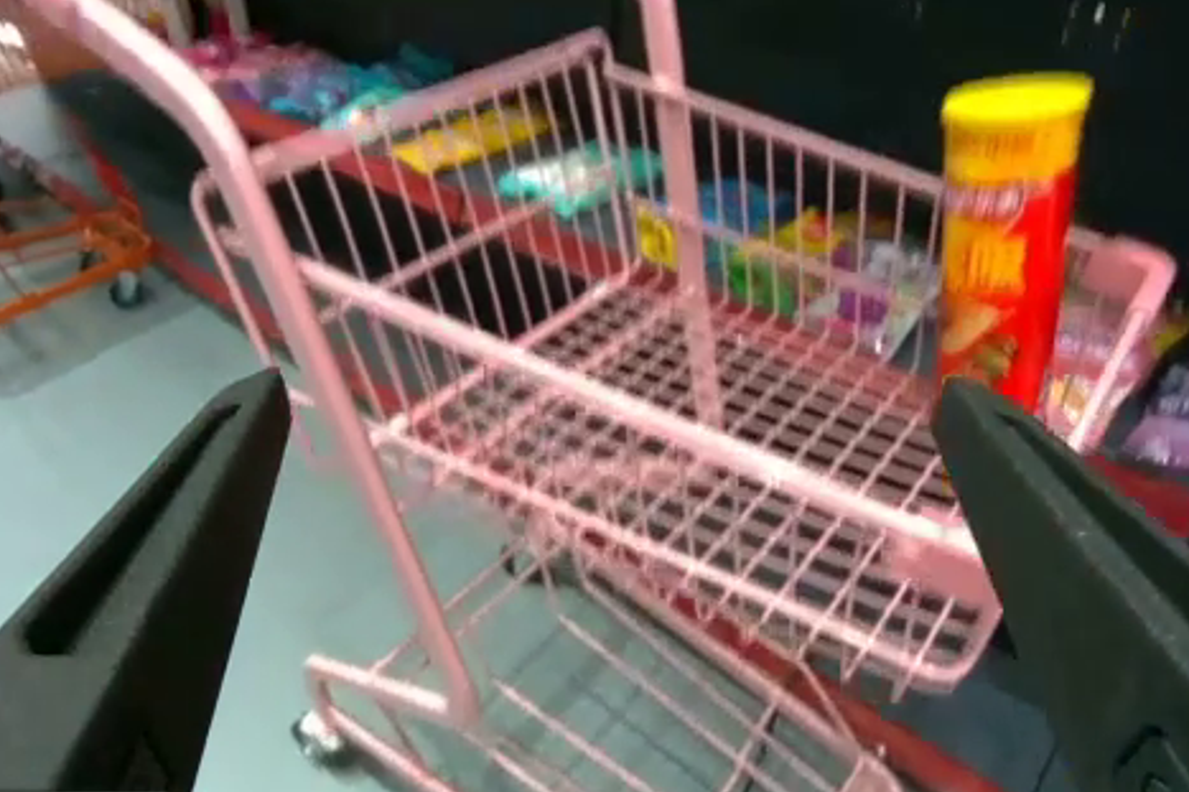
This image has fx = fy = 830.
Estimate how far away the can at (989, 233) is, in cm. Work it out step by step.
Actual size ≈ 6.2 cm
Opposite edges: (945, 227), (1065, 244)
Size in pixels = √((1065 − 945)² + (244 − 227)²) = 121 px
Distance from the camera = focal length × actual size / size in pixels = 830 × 6.2 / 121 = 42.5 cm
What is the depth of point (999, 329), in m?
0.469
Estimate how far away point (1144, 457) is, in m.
0.644
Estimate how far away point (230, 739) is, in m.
1.016
